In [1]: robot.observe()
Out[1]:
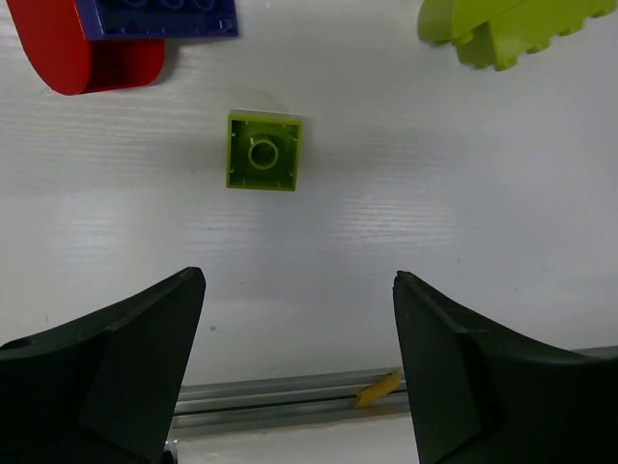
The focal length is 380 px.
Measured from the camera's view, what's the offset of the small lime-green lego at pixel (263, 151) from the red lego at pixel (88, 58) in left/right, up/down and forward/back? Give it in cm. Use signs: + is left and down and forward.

-5.0, 1.9, 5.1

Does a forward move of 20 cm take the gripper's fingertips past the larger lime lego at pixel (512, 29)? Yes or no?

Yes

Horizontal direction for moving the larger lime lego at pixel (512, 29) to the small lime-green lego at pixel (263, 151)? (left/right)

left

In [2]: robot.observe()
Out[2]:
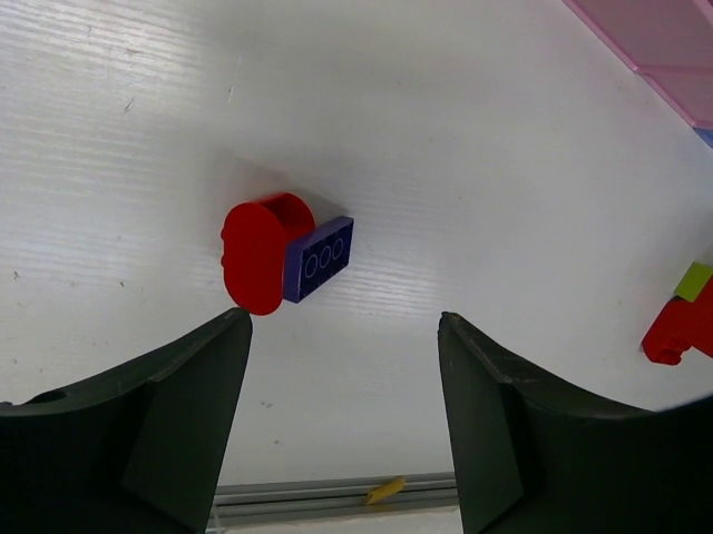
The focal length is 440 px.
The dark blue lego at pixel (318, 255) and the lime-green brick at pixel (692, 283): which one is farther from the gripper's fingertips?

lime-green brick

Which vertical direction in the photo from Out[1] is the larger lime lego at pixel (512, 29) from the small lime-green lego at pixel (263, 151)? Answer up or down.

up

